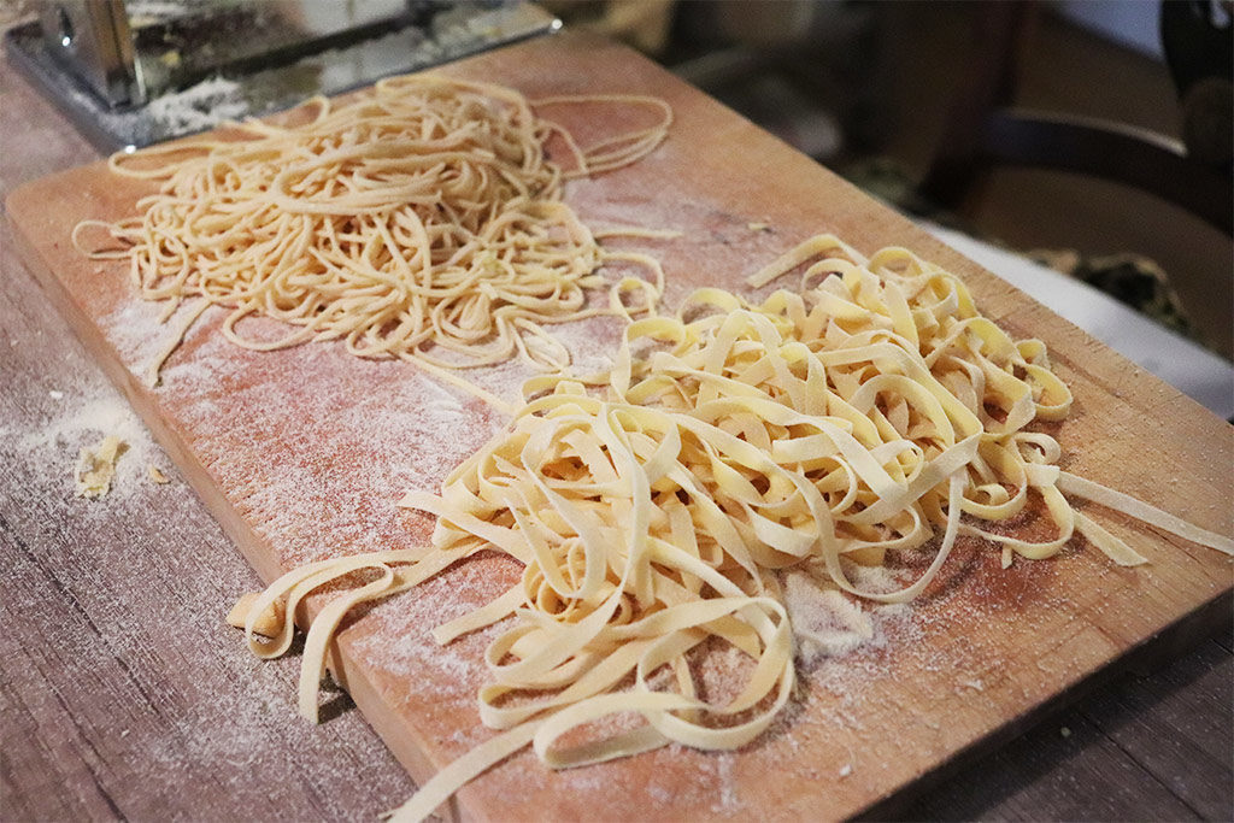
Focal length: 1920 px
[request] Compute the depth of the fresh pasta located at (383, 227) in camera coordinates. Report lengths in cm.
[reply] Maybe 70.6 cm.
